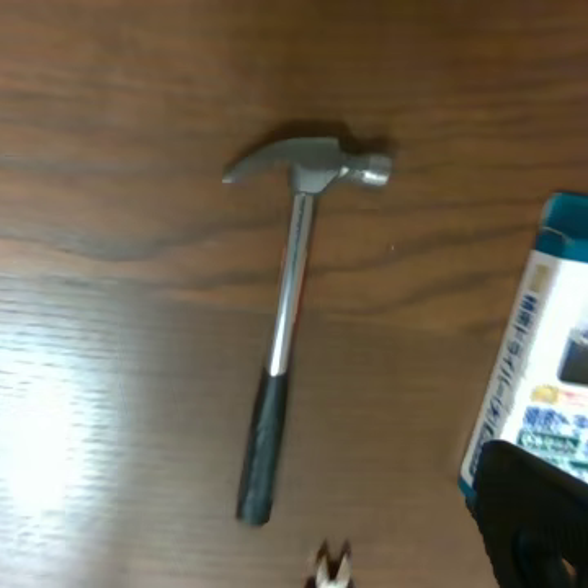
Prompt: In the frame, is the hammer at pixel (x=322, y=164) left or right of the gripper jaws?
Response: right

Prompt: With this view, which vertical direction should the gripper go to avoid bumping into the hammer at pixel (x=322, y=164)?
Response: down

